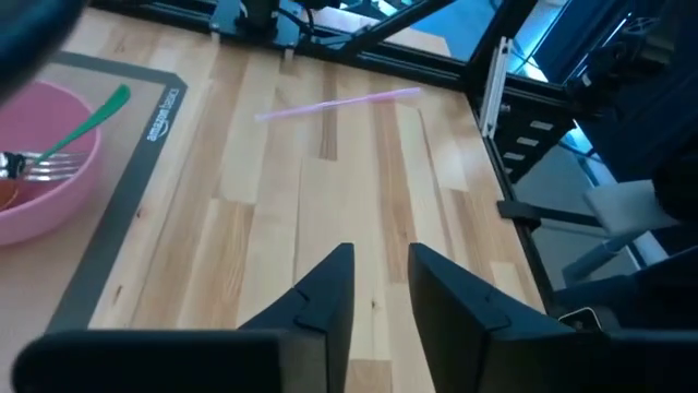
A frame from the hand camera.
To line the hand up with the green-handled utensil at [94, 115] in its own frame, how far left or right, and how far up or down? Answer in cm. The in-plane displacement from the gripper axis to the green-handled utensil at [94, 115] amounts to 22.1 centimeters left and 2.3 centimeters up.
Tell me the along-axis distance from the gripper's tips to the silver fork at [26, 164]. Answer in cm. Roughly 18.7 centimeters ahead of the tips.
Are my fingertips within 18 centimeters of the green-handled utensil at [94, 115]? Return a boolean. False
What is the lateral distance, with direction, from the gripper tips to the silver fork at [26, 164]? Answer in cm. Roughly 28.2 centimeters left for the silver fork at [26, 164].
